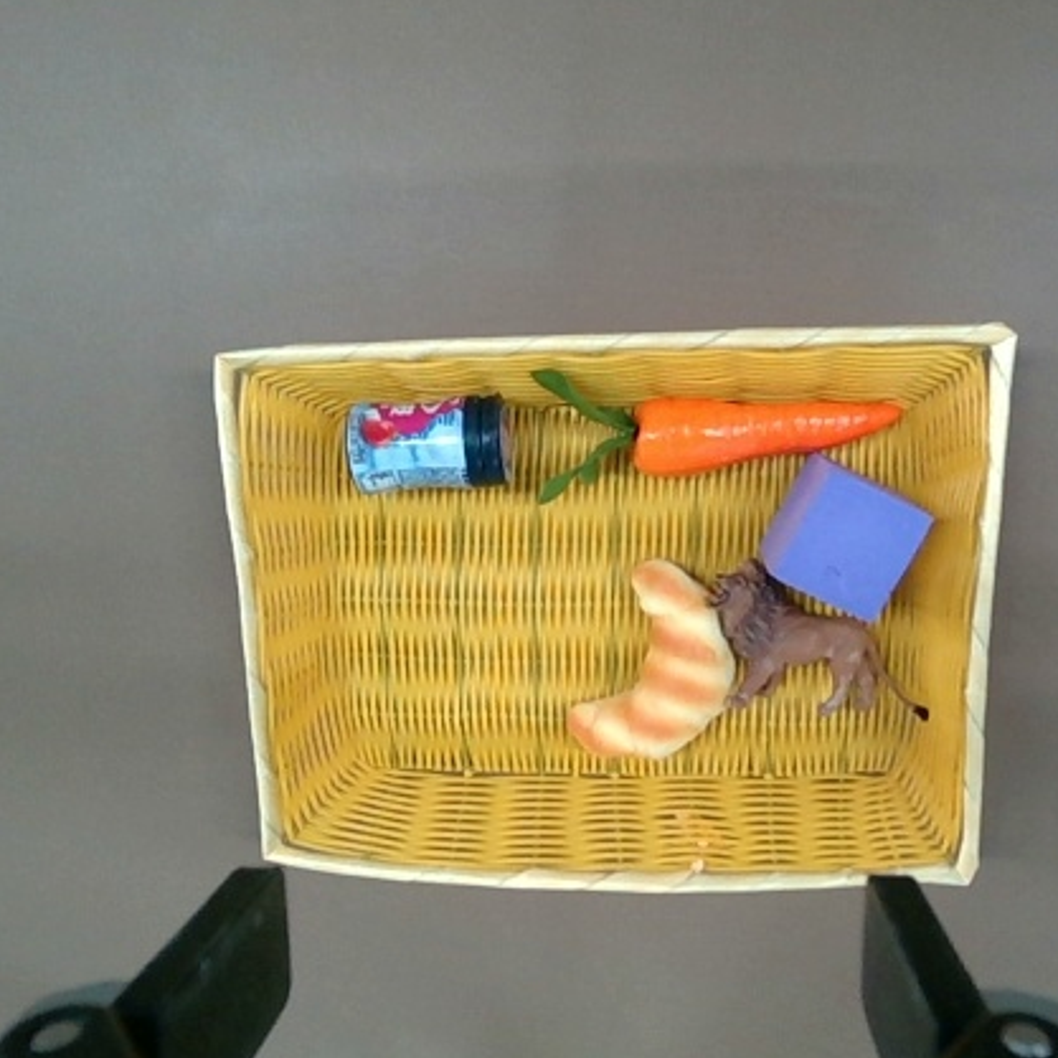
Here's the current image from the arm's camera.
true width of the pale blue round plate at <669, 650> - no pale blue round plate visible
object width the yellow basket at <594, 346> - 15.0 inches
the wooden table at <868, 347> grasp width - not found
